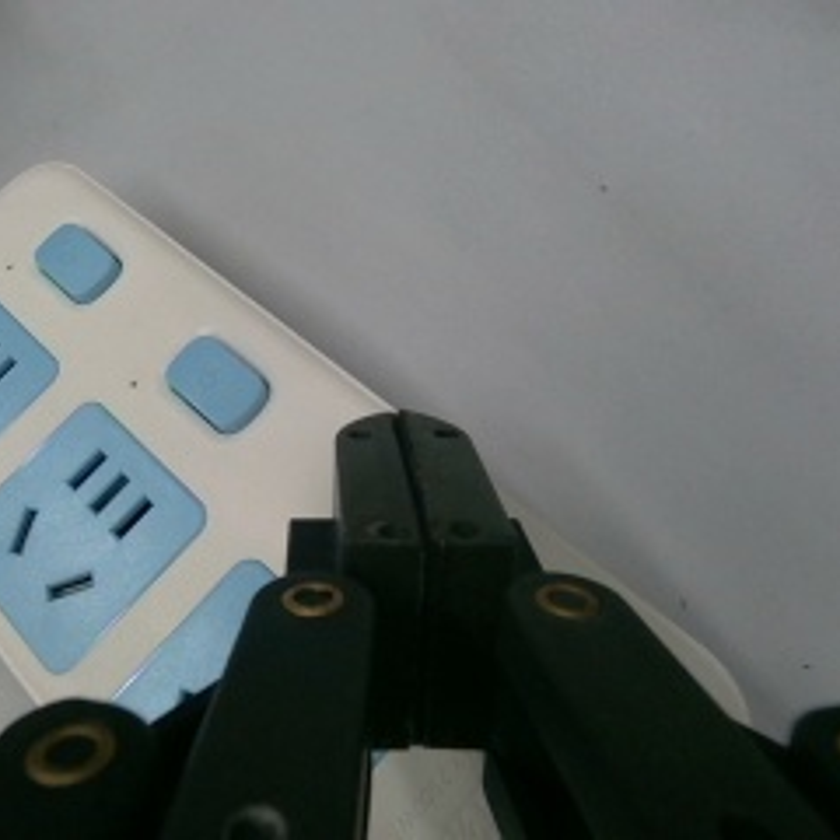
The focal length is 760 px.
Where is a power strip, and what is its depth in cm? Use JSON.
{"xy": [85, 411], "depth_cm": 13.2}
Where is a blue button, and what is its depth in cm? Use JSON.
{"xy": [218, 383], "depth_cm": 12.7}
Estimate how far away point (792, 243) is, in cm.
14.3
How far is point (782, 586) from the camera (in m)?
0.121
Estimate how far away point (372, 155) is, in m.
0.177
